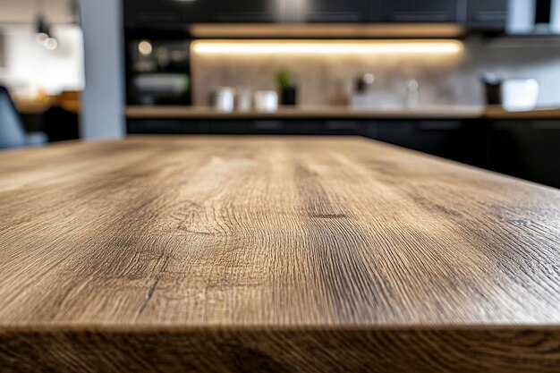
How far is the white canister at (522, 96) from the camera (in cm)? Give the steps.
Opposite edges: (501, 93), (539, 93)
Real span ≈ 25.5 cm
Apparent span = 539 − 501 = 38 px
Focal length ≈ 510 px
Distance = focal length × real span / apparent span = 510 × 25.5 / 38 = 342.2 cm
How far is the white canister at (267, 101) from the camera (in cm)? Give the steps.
Opposite edges: (253, 100), (278, 100)
Real span ≈ 17.9 cm
Apparent span = 278 − 253 = 25 px
Distance = focal length × real span / apparent span = 510 × 17.9 / 25 = 365.2 cm
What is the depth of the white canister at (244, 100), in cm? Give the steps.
Opposite edges: (243, 86), (243, 112)
Real span ≈ 19.1 cm
Apparent span = 112 − 86 = 26 px
Distance = focal length × real span / apparent span = 510 × 19.1 / 26 = 374.7 cm
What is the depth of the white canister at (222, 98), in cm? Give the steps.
Opposite edges: (224, 86), (224, 112)
Real span ≈ 19.0 cm
Apparent span = 112 − 86 = 26 px
Distance = focal length × real span / apparent span = 510 × 19.0 / 26 = 372.7 cm
